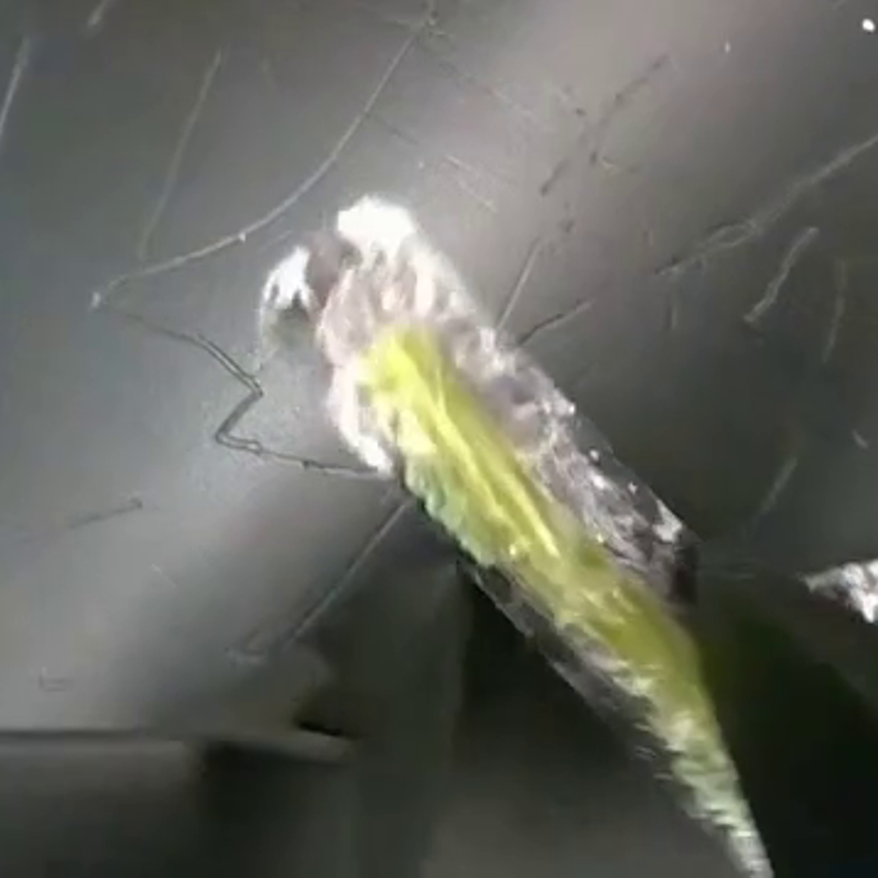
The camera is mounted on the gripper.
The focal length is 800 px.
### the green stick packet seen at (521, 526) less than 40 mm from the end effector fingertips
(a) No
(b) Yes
b

